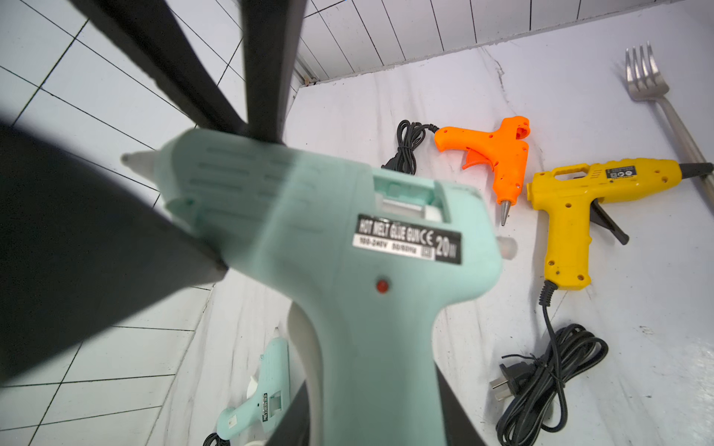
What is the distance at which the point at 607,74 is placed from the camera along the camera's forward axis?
26.8 cm

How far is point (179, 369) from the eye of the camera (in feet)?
1.409

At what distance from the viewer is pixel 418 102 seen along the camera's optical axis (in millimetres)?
376

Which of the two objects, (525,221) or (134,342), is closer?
(525,221)

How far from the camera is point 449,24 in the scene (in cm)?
40.0

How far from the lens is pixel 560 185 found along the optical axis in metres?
0.226

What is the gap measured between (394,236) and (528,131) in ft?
0.946

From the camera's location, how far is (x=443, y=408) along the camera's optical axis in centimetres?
6.5

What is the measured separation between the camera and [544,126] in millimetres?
280

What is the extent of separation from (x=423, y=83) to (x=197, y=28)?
40.4 cm

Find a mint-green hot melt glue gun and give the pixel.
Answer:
[348, 239]

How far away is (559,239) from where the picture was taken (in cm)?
21.7

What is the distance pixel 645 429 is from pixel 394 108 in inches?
16.07

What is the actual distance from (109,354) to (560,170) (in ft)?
2.125

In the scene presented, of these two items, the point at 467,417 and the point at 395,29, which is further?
the point at 395,29

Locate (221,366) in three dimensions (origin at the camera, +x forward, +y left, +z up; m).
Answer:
(0.387, 0.230, -0.207)

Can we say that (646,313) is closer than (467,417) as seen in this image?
No

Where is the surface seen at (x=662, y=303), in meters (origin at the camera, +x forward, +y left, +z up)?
(0.194, -0.228, -0.058)
